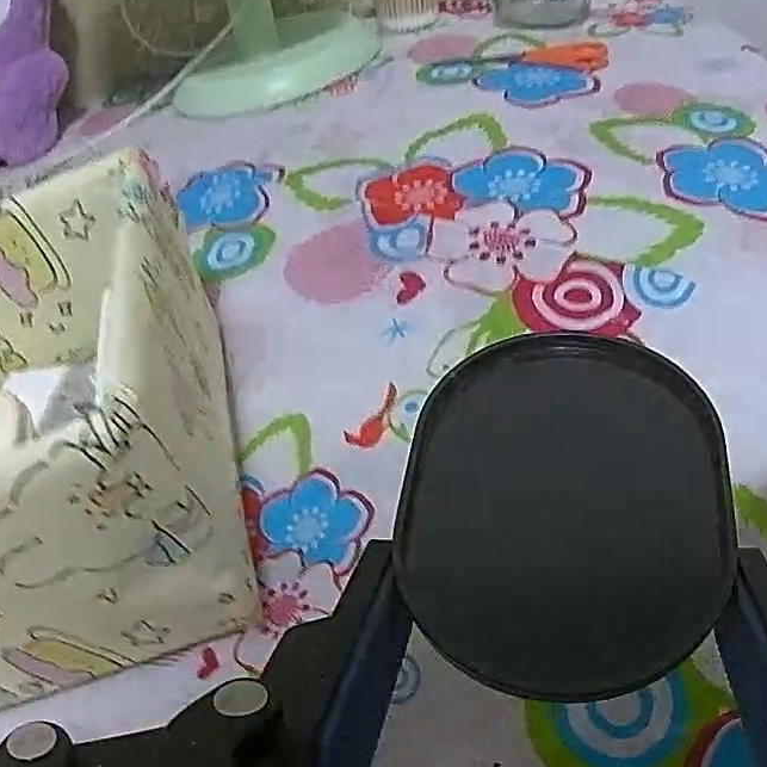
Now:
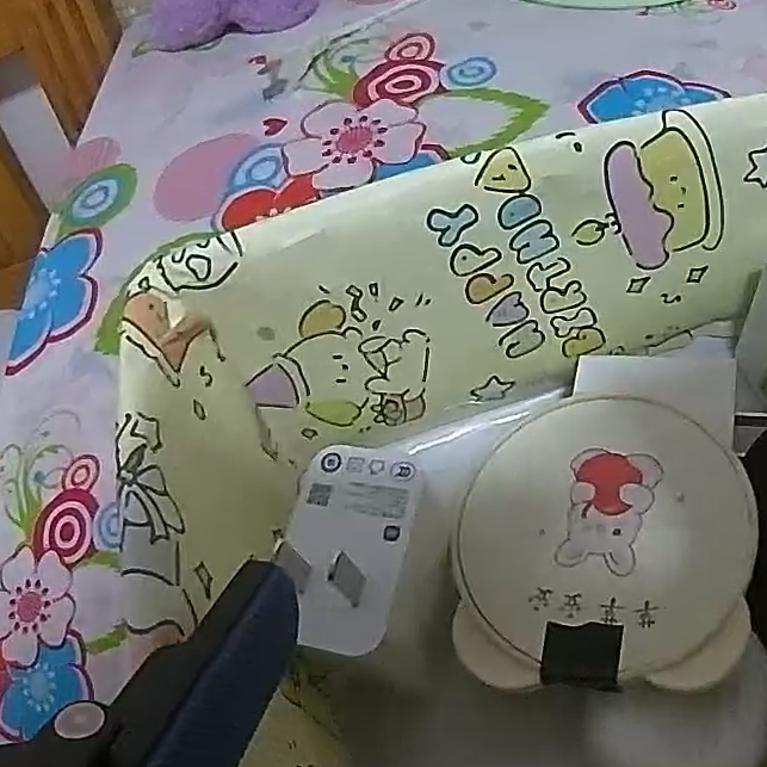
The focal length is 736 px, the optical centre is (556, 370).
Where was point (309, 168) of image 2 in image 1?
out of view
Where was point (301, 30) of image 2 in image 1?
[40, 161]
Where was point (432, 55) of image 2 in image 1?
hidden
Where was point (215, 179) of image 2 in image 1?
out of view
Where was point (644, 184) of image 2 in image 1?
out of view
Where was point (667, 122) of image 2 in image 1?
[0, 207]
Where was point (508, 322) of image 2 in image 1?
out of view
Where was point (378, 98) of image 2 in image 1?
hidden
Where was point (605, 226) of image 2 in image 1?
out of view
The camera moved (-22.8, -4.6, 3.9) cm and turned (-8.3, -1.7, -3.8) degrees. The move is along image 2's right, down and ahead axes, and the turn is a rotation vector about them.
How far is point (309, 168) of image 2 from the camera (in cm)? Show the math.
Same point in image 1: out of view, so can't triangulate
Depth: about 32.1 cm
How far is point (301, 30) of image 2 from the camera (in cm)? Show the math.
Same point in image 1: (40, 161)
Lens distortion: too large to triangulate
Depth: about 41.3 cm
